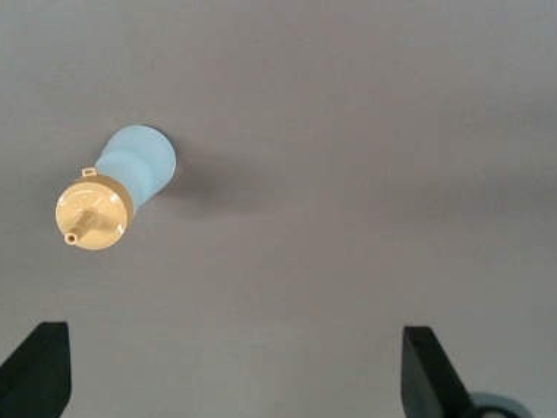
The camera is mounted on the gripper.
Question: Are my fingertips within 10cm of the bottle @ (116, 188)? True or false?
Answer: false

